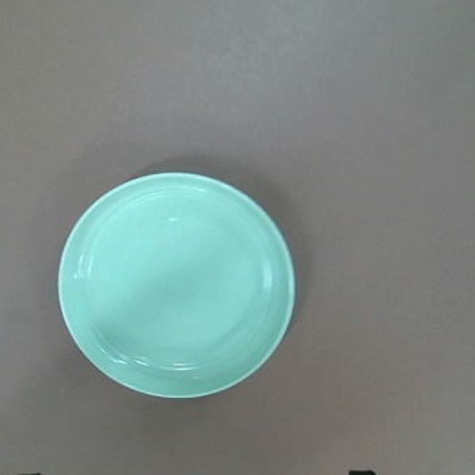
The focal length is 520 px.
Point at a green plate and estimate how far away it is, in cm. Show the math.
Position in the image: (178, 278)
Edge pixels: (59, 285), (293, 285)
Size in the image = 293 - 59 = 234 px
Actual size ~ 19.6 cm
Distance from the camera = focal length * actual size / size in the image = 520 * 19.6 / 234 = 43.6 cm
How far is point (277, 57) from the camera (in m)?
0.404
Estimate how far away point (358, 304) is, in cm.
46.7
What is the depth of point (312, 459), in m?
0.516
